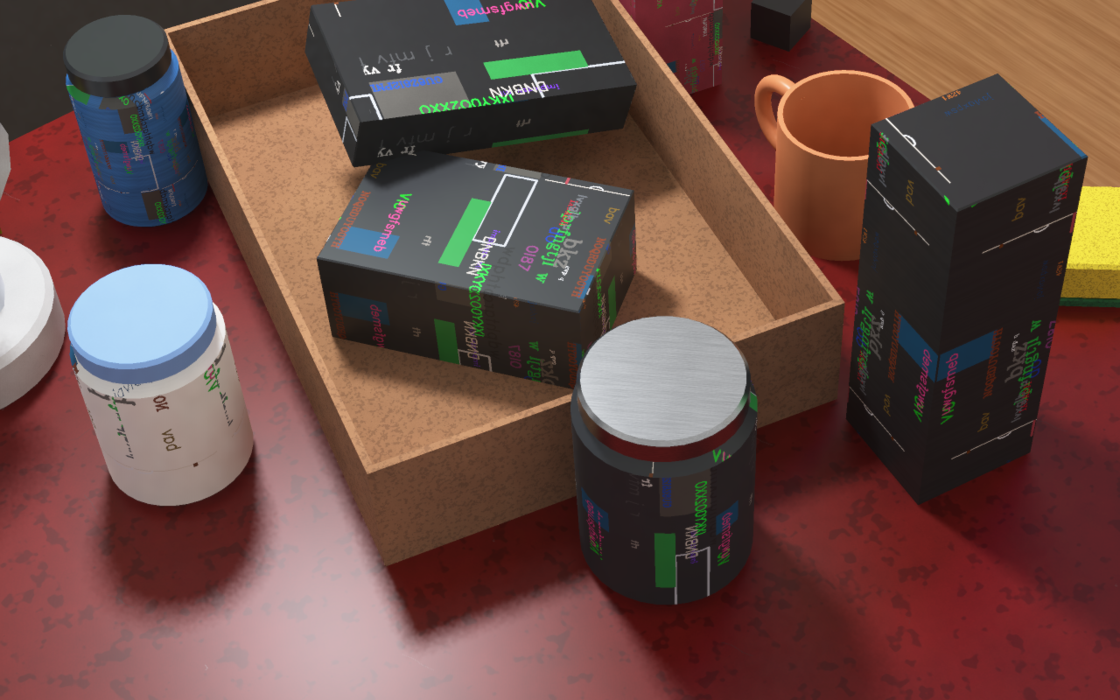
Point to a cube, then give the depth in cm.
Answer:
[780,21], 124.9 cm

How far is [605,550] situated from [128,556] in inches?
9.92

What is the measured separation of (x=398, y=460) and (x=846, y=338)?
0.282 m

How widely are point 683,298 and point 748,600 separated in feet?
0.681

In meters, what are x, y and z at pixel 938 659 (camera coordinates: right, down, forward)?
(0.182, 0.149, 0.948)

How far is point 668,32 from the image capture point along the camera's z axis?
3.917 ft

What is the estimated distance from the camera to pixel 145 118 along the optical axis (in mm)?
1116

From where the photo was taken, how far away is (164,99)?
44.00 inches

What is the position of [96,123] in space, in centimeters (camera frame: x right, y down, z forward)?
(-26.3, -12.8, 111.7)

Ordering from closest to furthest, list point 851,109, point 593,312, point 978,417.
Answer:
point 978,417 → point 593,312 → point 851,109

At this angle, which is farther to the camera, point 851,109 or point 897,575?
point 851,109

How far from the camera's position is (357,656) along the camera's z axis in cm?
96.6

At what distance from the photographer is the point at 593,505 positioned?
3.082 feet

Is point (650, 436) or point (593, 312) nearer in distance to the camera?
point (650, 436)

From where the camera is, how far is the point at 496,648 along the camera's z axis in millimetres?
965

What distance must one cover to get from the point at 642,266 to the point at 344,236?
0.177 metres

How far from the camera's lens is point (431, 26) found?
1135mm

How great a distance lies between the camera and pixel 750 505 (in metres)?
0.956
